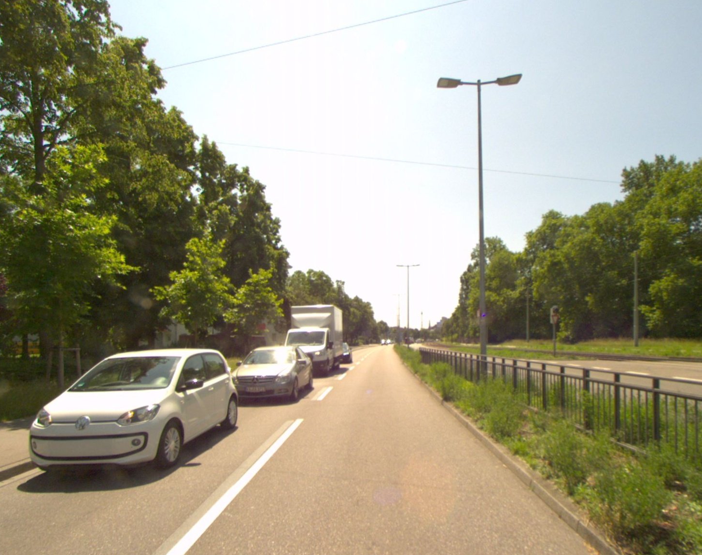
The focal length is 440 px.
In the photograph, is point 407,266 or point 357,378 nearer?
point 357,378

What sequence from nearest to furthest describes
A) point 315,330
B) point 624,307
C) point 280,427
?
1. point 280,427
2. point 315,330
3. point 624,307

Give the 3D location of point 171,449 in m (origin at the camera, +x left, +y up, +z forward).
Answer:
(2.27, -2.18, 5.34)

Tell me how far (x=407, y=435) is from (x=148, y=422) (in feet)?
13.4

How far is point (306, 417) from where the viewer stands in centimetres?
927

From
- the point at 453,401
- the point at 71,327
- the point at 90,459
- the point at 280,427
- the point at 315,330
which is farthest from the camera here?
the point at 315,330

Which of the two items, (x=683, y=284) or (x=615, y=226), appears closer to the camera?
(x=683, y=284)

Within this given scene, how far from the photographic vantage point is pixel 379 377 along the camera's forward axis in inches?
720

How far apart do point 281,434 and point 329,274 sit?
196ft

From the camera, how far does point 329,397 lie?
40.5 ft

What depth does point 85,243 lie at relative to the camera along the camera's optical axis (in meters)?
11.1

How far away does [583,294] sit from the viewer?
63927 millimetres

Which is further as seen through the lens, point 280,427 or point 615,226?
point 615,226

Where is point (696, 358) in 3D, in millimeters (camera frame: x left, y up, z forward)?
(-21113, -4982, 25906)

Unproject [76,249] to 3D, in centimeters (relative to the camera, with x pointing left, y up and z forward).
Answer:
(639, 58, 1062)

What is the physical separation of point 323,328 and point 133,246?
10.6 metres

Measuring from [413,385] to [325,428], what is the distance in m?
7.50

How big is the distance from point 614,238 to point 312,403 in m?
71.6

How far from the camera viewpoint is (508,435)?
18.8ft

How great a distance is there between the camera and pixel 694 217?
58.4 metres

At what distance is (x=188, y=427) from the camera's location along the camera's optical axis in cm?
584

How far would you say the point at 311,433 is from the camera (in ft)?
24.7

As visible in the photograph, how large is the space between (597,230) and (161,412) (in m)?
70.8
